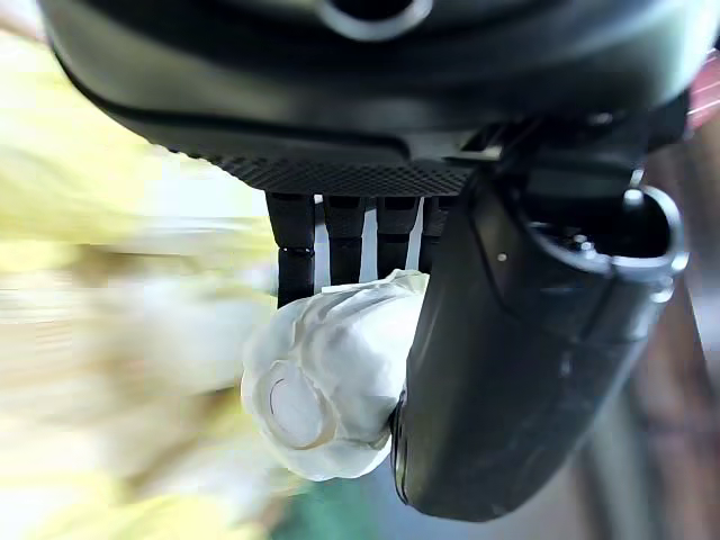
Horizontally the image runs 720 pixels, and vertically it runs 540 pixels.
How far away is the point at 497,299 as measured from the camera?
0.052m

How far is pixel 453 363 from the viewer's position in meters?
0.062

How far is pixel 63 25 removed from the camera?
42mm

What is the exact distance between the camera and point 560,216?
0.178ft

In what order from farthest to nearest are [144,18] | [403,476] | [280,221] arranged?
[280,221]
[403,476]
[144,18]

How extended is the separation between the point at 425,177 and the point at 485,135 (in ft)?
0.081

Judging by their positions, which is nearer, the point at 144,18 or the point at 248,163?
the point at 144,18

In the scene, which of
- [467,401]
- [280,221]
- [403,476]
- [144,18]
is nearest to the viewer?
[144,18]

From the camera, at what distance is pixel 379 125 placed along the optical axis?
5.2cm

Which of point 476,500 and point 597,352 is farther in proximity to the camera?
point 476,500

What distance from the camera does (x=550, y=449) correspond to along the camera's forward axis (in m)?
0.063

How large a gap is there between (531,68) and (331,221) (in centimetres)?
10.6

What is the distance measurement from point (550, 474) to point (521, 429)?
1.4 centimetres

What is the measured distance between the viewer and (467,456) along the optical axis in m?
0.068

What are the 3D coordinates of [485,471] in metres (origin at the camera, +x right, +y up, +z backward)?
(0.022, -0.037, -0.069)

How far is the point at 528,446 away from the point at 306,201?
91 millimetres

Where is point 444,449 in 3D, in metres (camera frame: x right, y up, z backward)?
(0.014, -0.033, -0.069)

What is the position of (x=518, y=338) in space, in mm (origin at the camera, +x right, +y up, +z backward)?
(22, -8, -53)

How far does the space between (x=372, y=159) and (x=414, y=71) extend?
19mm

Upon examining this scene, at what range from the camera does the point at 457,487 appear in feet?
0.241

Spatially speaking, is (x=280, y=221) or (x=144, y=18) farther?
(x=280, y=221)

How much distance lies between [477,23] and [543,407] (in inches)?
2.25

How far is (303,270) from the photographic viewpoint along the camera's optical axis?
14.1cm
